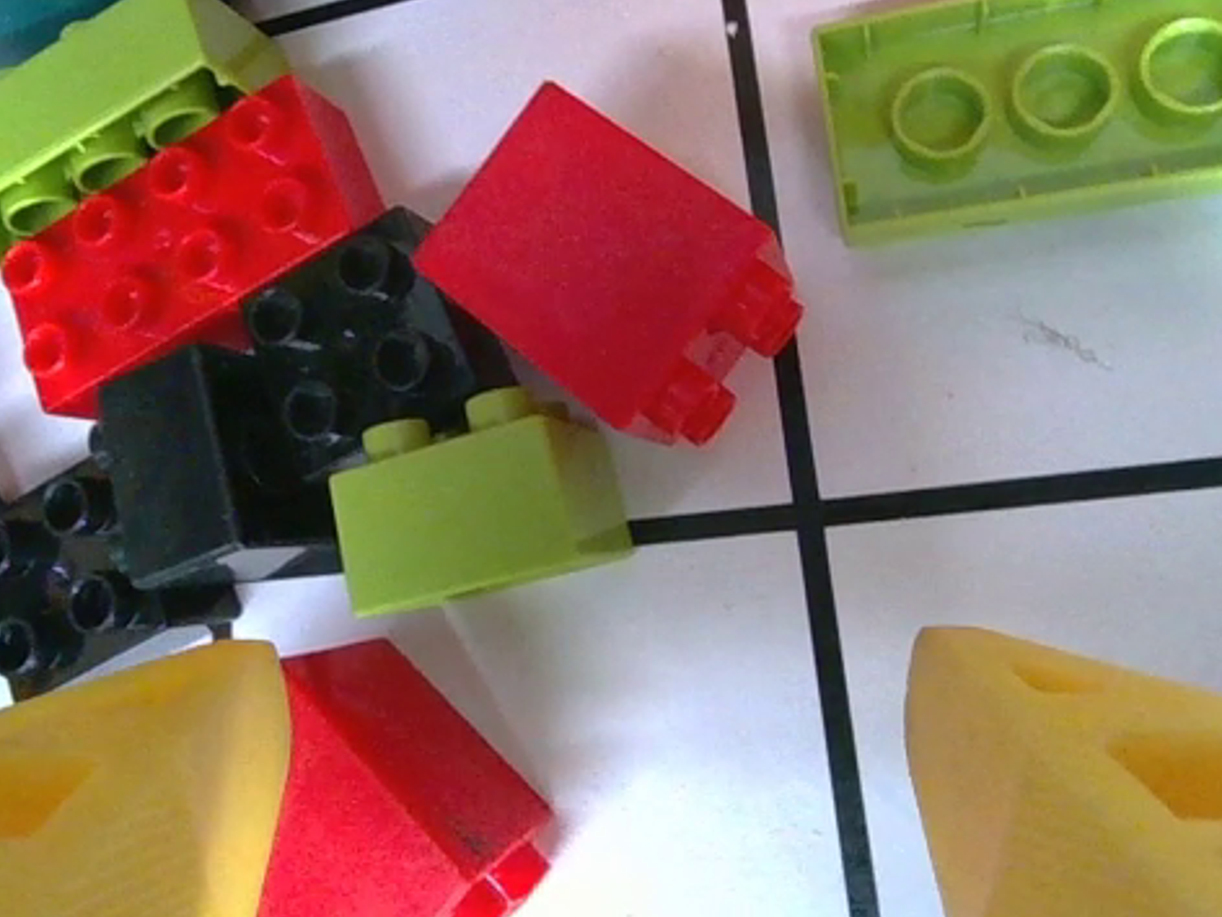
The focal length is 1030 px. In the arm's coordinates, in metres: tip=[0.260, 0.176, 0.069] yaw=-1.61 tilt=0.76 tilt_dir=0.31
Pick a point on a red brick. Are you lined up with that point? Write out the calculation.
Red brick: at (402, 783)
Spot straight below the gripper: (718, 644)
Error right in the image ≈ -0.036 m
Error up in the image ≈ -0.016 m
Image right, in the arm's axes = (cos(yaw), sin(yaw)) = (cos(-1.61), sin(-1.61)) = (-0.039, -0.999)
Image up, in the arm's axes = (-sin(yaw), cos(yaw)) = (0.999, -0.039)
Move = error right × image right + error up × image up = -0.036 × (-0.039, -0.999) + (-0.016) × (0.999, -0.039) = (-0.015, 0.037) m
Goal = tip + move = (0.260, 0.176) + (-0.015, 0.037) = (0.245, 0.213) m
Distance to move = √((-0.015)² + 0.037²) = 0.040 m
Lined up (within 0.02 m)? 0.040 ≥ 0.02, so no
